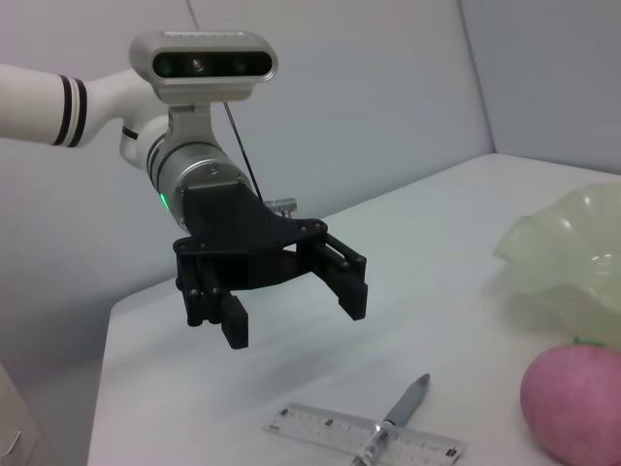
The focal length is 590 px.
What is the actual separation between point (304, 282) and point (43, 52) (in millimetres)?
423

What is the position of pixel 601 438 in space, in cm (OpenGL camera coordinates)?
(13.5, -9.7, -28.2)

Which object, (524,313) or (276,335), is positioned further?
(276,335)

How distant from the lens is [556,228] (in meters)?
0.488

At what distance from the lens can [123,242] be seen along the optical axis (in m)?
0.794

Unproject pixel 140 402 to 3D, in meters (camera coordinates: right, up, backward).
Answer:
(-0.155, -0.147, -0.519)

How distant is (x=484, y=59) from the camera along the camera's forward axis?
2.713 ft

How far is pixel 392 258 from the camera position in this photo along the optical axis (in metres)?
0.641

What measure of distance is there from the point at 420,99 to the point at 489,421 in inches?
23.11

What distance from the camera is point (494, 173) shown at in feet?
2.635

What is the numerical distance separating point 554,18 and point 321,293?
0.410 meters

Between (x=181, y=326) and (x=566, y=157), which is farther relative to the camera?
(x=566, y=157)

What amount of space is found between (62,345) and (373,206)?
1.530ft

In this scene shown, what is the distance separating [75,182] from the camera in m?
0.759

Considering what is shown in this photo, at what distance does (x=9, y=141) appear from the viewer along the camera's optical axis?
726mm

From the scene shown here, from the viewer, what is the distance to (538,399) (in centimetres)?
30.8

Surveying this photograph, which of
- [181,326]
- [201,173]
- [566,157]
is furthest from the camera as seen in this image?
[566,157]
